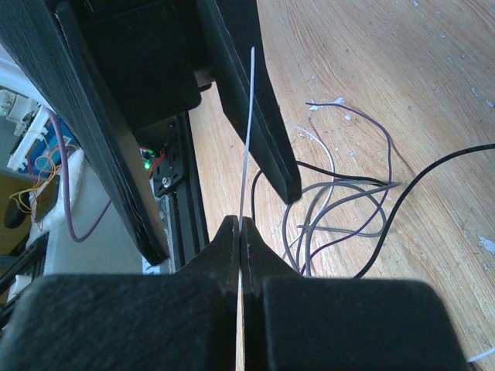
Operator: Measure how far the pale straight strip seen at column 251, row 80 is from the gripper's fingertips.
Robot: about 7.6 centimeters
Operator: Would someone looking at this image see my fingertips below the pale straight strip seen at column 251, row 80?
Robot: yes
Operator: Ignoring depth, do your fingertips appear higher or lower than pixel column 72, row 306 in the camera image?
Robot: higher
